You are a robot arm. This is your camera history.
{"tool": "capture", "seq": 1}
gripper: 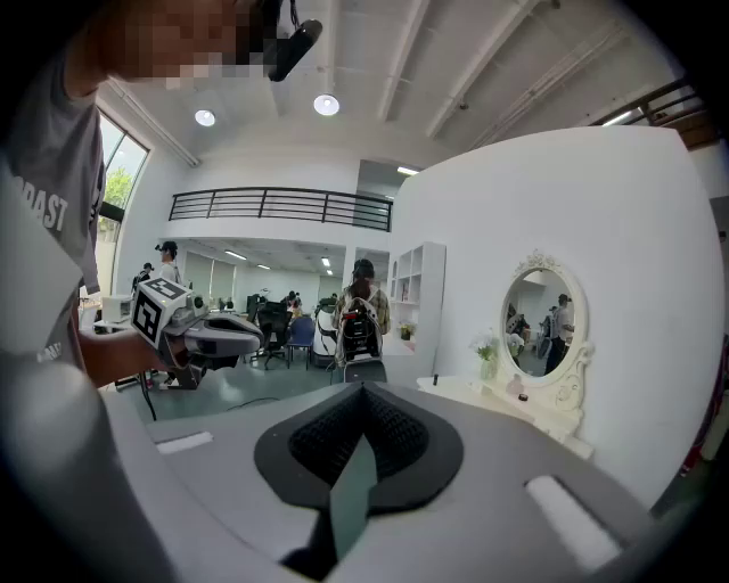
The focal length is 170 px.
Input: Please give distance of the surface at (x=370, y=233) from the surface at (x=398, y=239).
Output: 0.73 m
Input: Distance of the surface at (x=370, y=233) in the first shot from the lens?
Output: 3.57 m
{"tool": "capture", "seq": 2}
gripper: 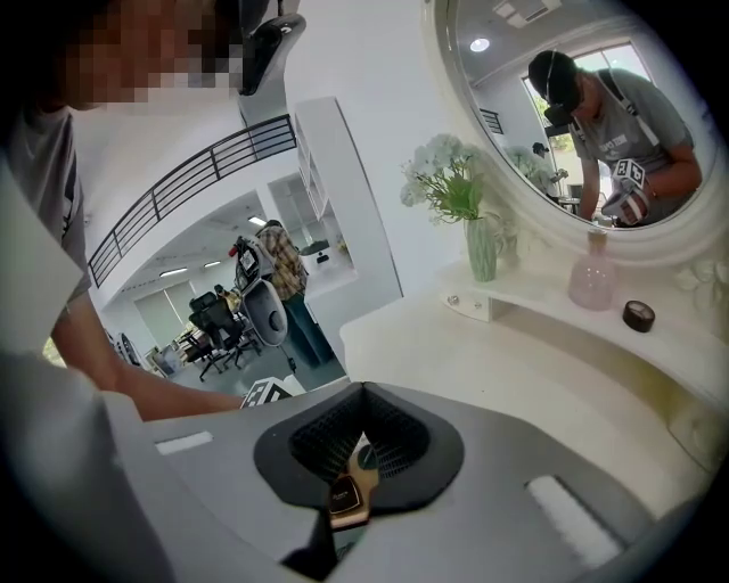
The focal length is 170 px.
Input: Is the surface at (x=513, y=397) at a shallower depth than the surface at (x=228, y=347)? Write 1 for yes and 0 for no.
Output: 1
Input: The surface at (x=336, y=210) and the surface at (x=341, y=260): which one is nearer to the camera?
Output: the surface at (x=336, y=210)
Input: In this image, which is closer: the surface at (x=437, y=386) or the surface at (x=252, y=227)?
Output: the surface at (x=437, y=386)
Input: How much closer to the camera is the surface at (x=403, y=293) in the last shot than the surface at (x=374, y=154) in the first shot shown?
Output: 2.53 m
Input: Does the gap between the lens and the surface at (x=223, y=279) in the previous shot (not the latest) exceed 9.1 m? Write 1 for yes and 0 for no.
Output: 0
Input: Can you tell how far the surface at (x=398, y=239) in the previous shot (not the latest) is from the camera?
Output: 3.11 m
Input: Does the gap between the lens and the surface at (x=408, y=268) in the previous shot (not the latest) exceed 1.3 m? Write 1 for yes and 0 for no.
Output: 1
